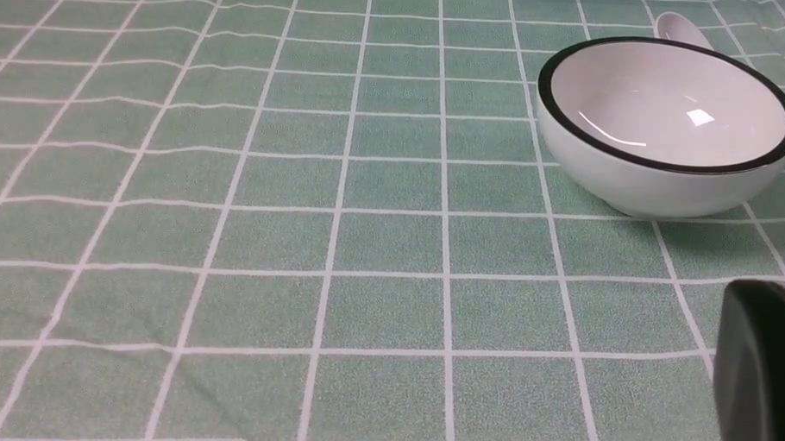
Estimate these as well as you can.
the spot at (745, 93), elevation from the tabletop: 45 millimeters.
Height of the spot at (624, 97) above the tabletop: 32 millimeters.
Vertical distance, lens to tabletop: 227 millimeters.
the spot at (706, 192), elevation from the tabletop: 42 millimeters.
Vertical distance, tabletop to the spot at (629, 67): 42 millimeters.
